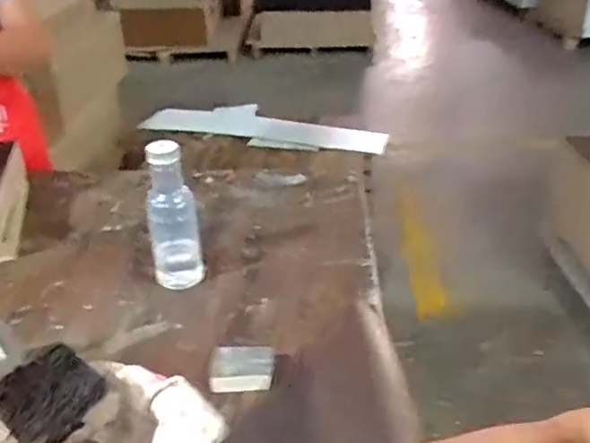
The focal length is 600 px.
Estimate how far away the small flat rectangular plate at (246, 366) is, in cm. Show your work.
Endpoints: (209, 368), (274, 368)
Physical span ≈ 7.6 cm
Span in pixels = 274 − 209 = 65 px
Depth = focal length × physical span ÷ span in pixels = 600 × 7.6 ÷ 65 = 70.2 cm
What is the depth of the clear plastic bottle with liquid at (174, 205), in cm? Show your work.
Endpoints: (161, 139), (182, 290)
Physical span ≈ 21.6 cm
Span in pixels = √((182 − 161)² + (290 − 139)²) = 152 px
Depth = focal length × physical span ÷ span in pixels = 600 × 21.6 ÷ 152 = 85.3 cm
